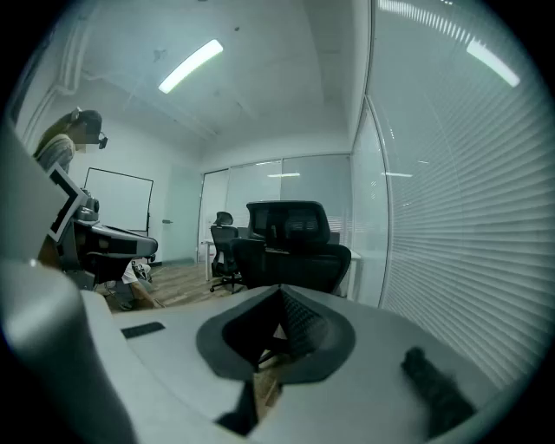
In terms of distance to the camera, between the point at (262, 136) and the point at (207, 158) the larger belongs to the point at (207, 158).
The point at (308, 111) and the point at (369, 141) differ in depth, and the closer of them is the point at (369, 141).
In camera coordinates, the point at (259, 122) has a depth of 2.78 m.
The point at (321, 238) appears at a camera distance of 0.47 m.
The distance from the camera to the point at (323, 123) is 2.26 m.
